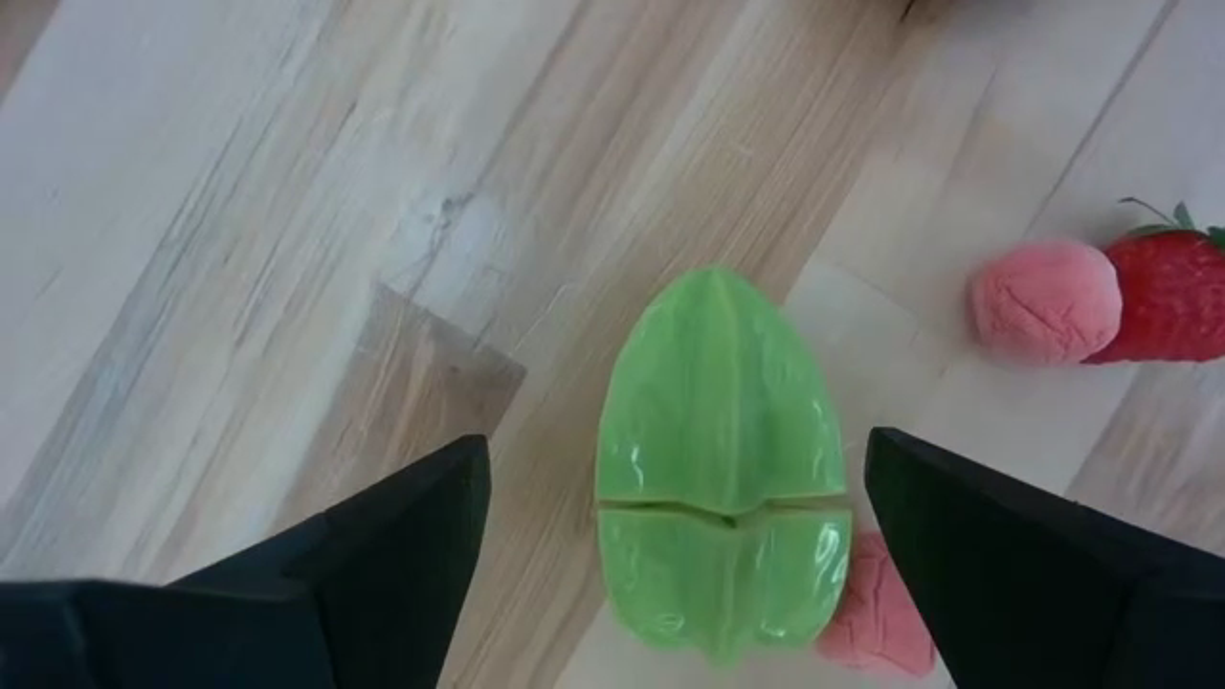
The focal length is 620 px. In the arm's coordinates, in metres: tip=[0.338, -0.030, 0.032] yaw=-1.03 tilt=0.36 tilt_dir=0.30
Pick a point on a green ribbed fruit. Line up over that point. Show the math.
Green ribbed fruit: pixel (722, 469)
Spot straight below the gripper: (670, 454)
Error right in the image ≈ 0.009 m
Error up in the image ≈ -0.003 m
Image right, in the arm's axes = (cos(yaw), sin(yaw)) = (cos(-1.03), sin(-1.03)) = (0.515, -0.857)
Image up, in the arm's axes = (-sin(yaw), cos(yaw)) = (0.857, 0.515)
Move = error right · image right + error up · image up = 0.009 · (0.515, -0.857) + (-0.003) · (0.857, 0.515) = (0.002, -0.009) m
Goal = tip + move = (0.338, -0.030) + (0.002, -0.009) = (0.340, -0.039) m
Length of the move = √(0.002² + (-0.009)²) = 0.009 m
Already lined up (within 0.02 m)? 0.009 < 0.02, so yes
